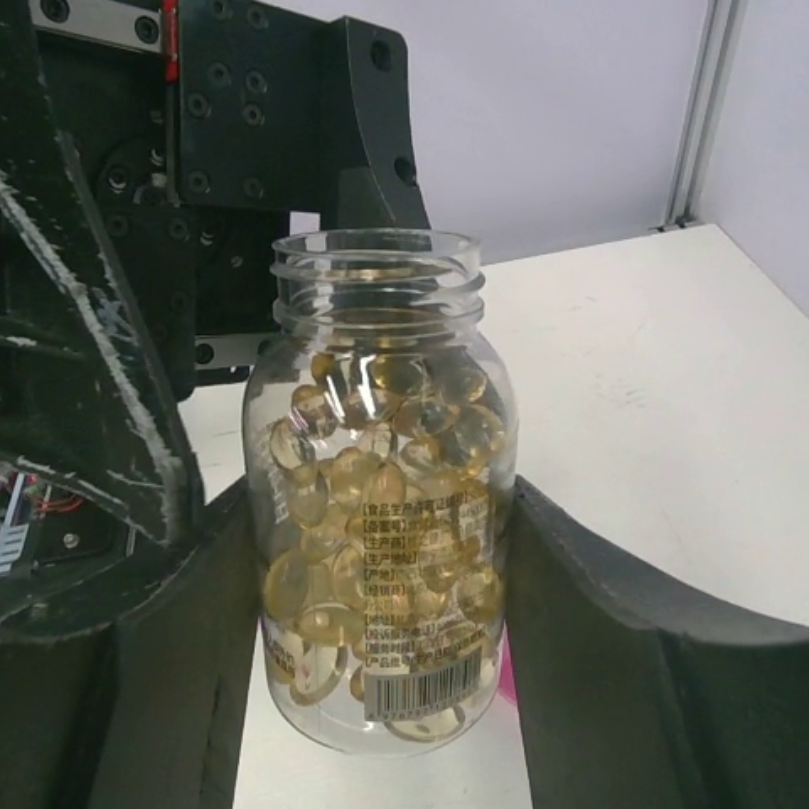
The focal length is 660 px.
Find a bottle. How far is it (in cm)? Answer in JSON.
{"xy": [380, 412], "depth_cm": 10.5}
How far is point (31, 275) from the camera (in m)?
0.128
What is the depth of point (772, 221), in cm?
73.7
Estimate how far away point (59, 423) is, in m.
0.128
